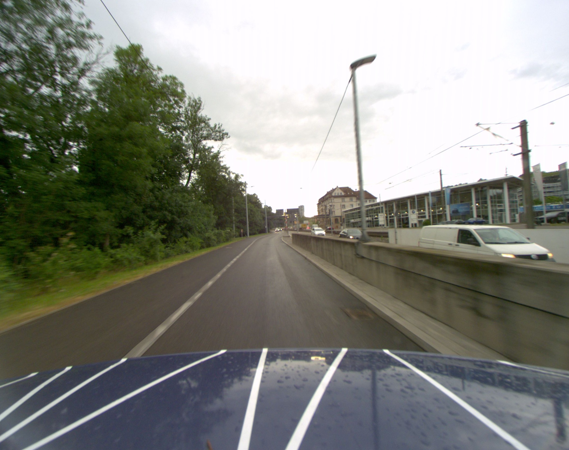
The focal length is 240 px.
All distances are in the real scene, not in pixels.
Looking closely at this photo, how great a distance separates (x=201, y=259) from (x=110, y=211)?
608cm

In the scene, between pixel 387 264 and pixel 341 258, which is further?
pixel 341 258

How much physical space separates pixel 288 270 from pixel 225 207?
33410 millimetres

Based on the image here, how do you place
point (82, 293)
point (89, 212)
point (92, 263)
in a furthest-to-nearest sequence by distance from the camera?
point (89, 212) > point (92, 263) > point (82, 293)

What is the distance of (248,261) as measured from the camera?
12.4 metres

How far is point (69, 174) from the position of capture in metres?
11.2

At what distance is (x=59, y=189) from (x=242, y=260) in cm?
888

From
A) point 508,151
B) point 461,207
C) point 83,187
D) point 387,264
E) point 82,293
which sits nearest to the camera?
point 387,264

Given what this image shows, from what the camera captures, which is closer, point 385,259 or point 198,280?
point 385,259

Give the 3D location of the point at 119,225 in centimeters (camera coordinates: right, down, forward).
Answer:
(-1186, 0, 1591)

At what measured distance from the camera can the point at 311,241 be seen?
496 inches

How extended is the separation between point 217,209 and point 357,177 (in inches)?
1365

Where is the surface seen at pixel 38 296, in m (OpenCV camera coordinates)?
(-7.23, 2.09, 6.27)

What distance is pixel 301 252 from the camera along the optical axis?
578 inches

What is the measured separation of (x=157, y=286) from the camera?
6.81 metres

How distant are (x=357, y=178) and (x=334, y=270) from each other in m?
3.37

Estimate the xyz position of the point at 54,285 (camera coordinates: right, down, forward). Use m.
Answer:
(-6.85, 1.78, 6.37)

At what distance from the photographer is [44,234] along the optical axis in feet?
32.1

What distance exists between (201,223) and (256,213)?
42078 mm

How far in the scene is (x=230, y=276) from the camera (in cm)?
842

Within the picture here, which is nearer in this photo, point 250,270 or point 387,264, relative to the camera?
point 387,264

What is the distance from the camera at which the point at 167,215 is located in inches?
640

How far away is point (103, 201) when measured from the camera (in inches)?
501
